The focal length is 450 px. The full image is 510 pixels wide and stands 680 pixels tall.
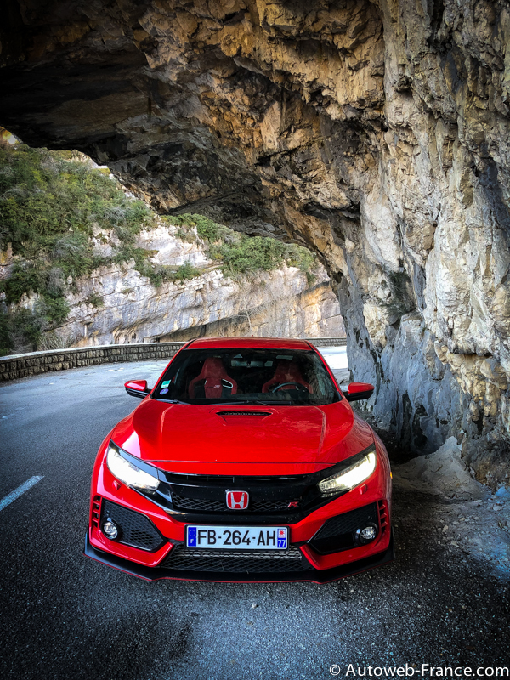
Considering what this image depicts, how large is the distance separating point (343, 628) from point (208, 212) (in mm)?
13128

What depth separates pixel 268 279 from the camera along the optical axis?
126 ft

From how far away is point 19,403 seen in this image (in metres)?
9.01

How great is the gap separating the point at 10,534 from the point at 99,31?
270 inches

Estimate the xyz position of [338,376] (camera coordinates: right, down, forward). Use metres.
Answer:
(2.50, 1.08, 13.27)

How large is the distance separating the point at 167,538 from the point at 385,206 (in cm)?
566

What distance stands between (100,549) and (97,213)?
3285cm

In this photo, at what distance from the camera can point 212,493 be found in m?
2.27

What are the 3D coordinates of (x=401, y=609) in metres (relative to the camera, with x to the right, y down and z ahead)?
(0.76, 1.40, 2.30)

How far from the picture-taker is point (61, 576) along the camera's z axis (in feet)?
8.57

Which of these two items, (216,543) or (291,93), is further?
(291,93)

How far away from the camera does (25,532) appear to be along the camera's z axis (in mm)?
3160

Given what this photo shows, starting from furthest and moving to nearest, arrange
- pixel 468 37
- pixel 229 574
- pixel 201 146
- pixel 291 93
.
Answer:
pixel 201 146
pixel 291 93
pixel 468 37
pixel 229 574

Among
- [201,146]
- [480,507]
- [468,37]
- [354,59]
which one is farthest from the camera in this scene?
[201,146]

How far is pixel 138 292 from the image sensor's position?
102ft

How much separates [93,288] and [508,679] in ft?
100

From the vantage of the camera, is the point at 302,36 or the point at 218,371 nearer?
the point at 218,371

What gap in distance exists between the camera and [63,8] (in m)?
6.12

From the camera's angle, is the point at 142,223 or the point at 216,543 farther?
the point at 142,223

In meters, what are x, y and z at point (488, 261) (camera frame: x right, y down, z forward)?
(1.83, -0.62, 3.49)

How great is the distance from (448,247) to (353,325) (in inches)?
264

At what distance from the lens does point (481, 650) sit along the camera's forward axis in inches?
79.4

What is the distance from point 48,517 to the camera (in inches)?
135
